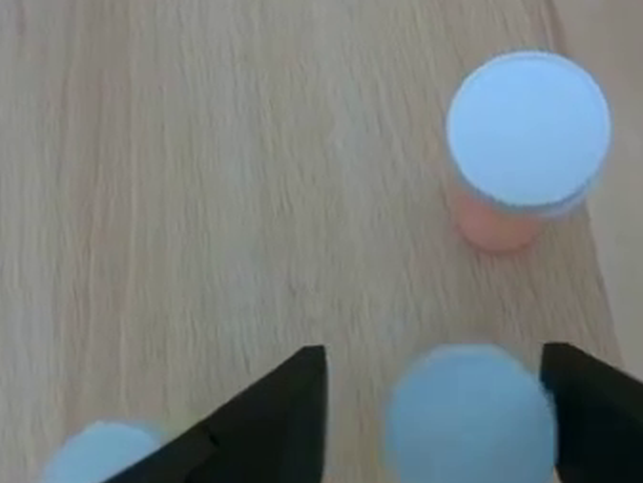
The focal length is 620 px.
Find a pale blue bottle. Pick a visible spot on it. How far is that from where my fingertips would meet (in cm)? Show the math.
Where the fingertips would meet: pixel (433, 374), depth ≈ 11.0 cm
Pale blue bottle: pixel (470, 432), depth ≈ 9.3 cm
Ahead = object depth − fingertip depth = 9.3 − 11.0 = -1.7 cm
Right of the fingertips ≈ 0.4 cm
Down from the fingertips ≈ 0.6 cm
Total distance = √(ahead² + right² + down²) = √((-1.7)² + 0.4² + 0.6²) = 1.8 cm
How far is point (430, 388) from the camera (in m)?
0.09
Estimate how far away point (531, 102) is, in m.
0.10
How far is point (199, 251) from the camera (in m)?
0.16
